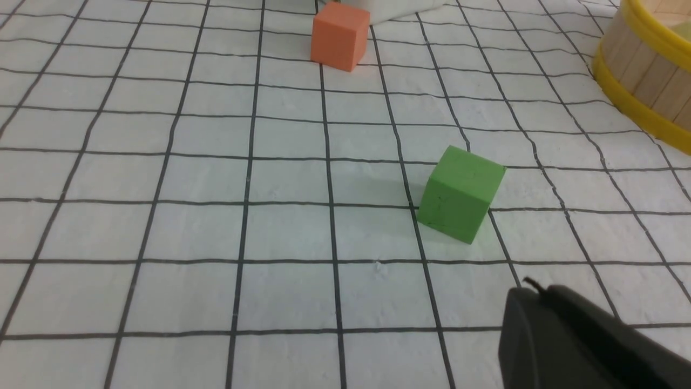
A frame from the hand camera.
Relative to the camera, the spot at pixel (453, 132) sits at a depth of 13.9 inches.
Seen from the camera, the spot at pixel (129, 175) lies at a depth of 11.1 inches.
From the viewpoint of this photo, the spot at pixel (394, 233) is 11.1 inches away.
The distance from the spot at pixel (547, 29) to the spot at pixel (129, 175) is 16.3 inches.
